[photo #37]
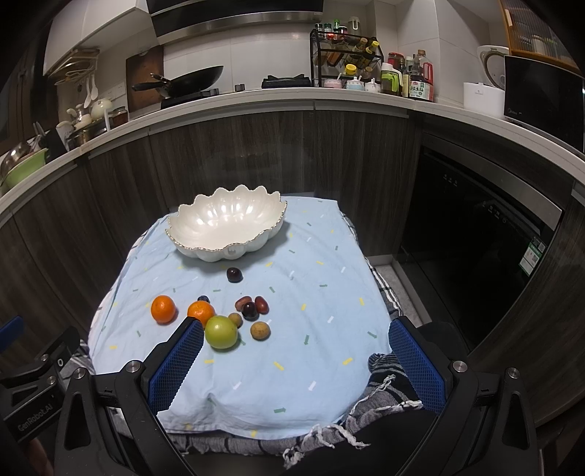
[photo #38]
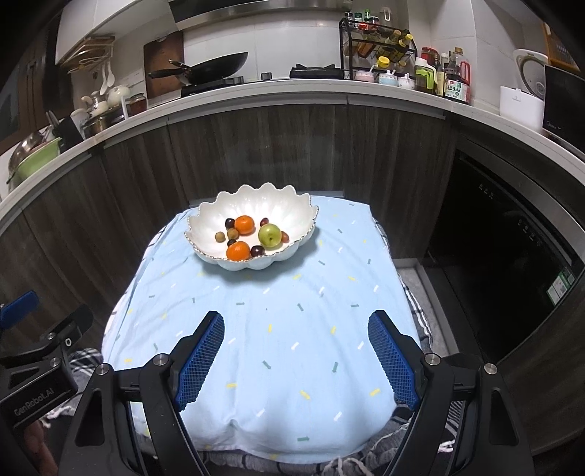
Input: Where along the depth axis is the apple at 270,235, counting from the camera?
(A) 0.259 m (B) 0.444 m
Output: (B) 0.444 m
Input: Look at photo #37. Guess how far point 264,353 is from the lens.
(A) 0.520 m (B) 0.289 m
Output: (B) 0.289 m
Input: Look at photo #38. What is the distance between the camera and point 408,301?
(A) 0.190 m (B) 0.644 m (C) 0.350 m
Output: (C) 0.350 m
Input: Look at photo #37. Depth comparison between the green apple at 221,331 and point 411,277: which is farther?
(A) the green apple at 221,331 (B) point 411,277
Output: (B) point 411,277
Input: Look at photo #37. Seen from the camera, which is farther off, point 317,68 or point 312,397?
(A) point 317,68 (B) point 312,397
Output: (A) point 317,68
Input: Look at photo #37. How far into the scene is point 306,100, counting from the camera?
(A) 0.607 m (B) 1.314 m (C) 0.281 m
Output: (A) 0.607 m
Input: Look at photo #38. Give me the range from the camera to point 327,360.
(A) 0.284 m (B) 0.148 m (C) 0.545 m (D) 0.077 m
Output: (A) 0.284 m
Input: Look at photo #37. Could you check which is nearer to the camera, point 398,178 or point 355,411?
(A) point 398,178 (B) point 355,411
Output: (B) point 355,411
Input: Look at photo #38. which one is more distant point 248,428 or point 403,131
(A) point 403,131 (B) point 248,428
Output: (A) point 403,131
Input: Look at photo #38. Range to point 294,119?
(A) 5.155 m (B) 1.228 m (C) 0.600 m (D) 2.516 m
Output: (C) 0.600 m
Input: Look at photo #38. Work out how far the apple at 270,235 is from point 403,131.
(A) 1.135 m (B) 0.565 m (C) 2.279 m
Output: (B) 0.565 m
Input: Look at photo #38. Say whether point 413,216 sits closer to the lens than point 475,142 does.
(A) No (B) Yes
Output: (A) No
